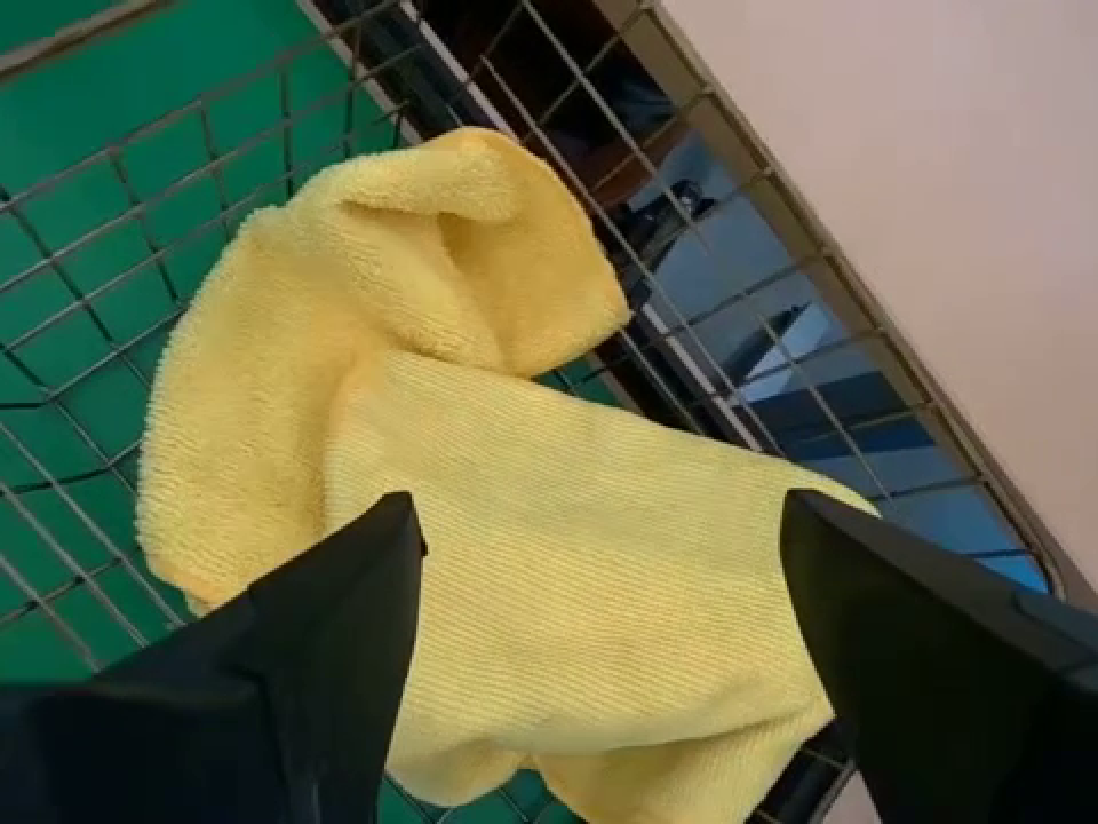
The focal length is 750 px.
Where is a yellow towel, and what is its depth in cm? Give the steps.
Location: (401, 294)
Opposite edges: (222, 259), (792, 747)
Size in pixels = √((792 - 222)² + (747 - 259)²) = 750 px
Real size ≈ 23.9 cm
Depth = focal length · real size / size in pixels = 750 · 23.9 / 750 = 23.9 cm
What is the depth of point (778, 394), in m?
0.356
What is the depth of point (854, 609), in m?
0.087
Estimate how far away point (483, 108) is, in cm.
31.6
